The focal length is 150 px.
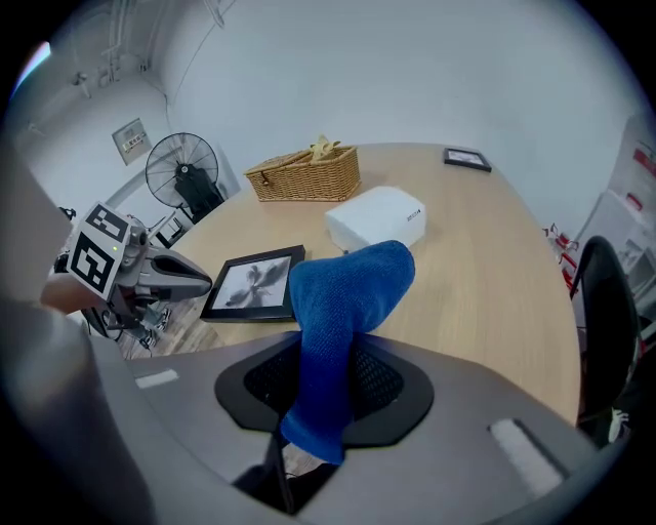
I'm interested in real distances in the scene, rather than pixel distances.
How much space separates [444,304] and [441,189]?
278 millimetres

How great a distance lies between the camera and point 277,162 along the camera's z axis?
0.338m

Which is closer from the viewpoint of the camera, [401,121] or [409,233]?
[409,233]

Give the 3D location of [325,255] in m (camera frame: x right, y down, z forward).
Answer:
(-0.006, -0.003, 0.220)

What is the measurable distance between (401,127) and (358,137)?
25.3 centimetres

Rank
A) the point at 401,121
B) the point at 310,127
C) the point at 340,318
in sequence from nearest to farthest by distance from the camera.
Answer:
the point at 340,318 → the point at 401,121 → the point at 310,127

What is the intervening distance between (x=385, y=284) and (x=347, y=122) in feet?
3.294

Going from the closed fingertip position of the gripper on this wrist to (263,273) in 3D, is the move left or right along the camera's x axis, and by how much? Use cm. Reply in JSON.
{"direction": "left", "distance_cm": 8.7}

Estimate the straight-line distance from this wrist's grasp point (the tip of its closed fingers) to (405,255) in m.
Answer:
0.085

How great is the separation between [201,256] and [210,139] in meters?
2.069

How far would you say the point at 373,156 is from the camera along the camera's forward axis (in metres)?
0.534

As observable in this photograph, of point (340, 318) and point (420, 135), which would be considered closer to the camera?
point (340, 318)

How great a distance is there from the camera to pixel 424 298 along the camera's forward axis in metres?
0.146

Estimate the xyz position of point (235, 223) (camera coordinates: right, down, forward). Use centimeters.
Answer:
(-26.5, -9.9, 39.2)

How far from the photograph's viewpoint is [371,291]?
9.9cm

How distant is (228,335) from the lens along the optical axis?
0.533 feet

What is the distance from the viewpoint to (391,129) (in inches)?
25.35

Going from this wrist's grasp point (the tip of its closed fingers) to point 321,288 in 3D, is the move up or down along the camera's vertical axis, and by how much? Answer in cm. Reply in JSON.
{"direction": "up", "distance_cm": 3.4}

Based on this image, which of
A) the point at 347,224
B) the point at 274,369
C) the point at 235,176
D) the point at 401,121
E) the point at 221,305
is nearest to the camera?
the point at 274,369

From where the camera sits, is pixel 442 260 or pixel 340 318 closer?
pixel 340 318

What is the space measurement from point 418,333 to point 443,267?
0.297 ft

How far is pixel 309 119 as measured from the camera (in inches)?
31.18

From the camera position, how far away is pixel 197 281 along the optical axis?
0.178m

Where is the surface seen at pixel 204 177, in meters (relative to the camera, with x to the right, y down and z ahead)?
(-1.632, -1.051, 1.565)

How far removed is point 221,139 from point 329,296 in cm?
213.3

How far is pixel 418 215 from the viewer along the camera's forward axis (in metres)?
0.162

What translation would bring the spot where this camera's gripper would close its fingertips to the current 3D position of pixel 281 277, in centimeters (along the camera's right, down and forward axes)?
(-5.6, -2.8, 9.2)
